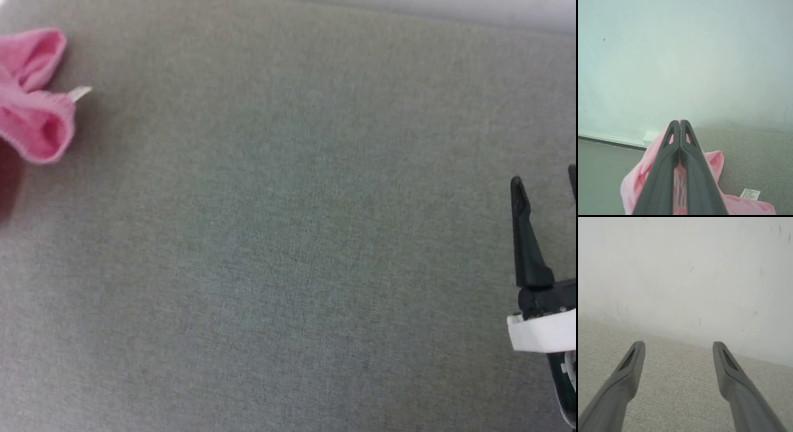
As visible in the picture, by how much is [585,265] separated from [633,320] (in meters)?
0.216

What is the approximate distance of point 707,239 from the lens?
361 millimetres

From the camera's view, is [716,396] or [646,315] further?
[646,315]

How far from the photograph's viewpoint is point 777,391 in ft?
0.809

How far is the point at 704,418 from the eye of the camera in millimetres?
196

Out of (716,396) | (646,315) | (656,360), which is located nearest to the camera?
(716,396)

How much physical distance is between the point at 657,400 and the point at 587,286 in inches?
19.13

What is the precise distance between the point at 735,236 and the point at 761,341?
23.4 cm

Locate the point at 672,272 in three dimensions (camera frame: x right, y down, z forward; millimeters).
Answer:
(-32, -124, 423)

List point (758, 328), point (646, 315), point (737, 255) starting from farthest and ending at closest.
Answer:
point (646, 315) > point (758, 328) > point (737, 255)

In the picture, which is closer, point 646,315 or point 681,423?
point 681,423

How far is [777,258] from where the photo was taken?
13.05 inches

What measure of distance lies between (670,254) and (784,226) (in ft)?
0.737

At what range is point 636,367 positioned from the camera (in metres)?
0.090

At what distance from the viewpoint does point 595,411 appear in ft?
0.213

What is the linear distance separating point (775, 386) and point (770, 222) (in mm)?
272

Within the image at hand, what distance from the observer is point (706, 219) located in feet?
1.133

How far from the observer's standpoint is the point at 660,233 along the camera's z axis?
0.390 m

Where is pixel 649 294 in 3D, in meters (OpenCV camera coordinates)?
(-0.098, -0.081, 0.477)

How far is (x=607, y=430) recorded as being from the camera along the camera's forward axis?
0.062 m

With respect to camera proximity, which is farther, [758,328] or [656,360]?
[758,328]

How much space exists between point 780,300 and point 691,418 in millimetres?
291

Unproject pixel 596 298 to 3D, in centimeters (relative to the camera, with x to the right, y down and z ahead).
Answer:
(-28.7, -8.4, 56.0)
